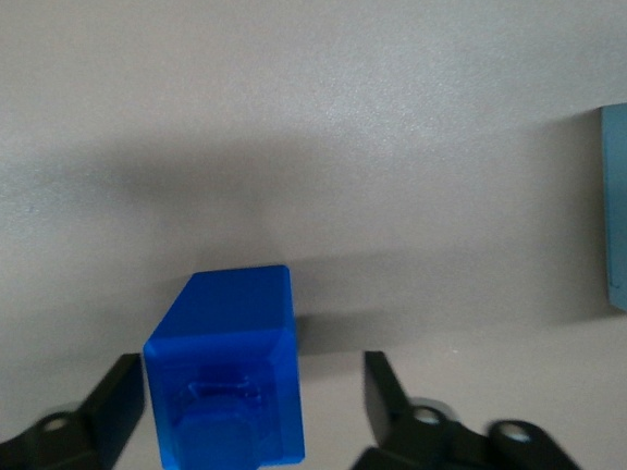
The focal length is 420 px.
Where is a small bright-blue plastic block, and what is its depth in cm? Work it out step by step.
Location: (221, 350)
Opposite edges: (148, 378), (297, 365)
Apparent span = sqrt((297 - 148)**2 + (378 - 365)**2) = 150 px
Physical span ~ 4.5 cm
Distance from the camera = focal length * physical span / apparent span = 420 * 4.5 / 150 = 12.6 cm
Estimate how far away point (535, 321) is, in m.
0.195
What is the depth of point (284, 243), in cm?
19.0
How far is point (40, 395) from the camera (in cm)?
20.2
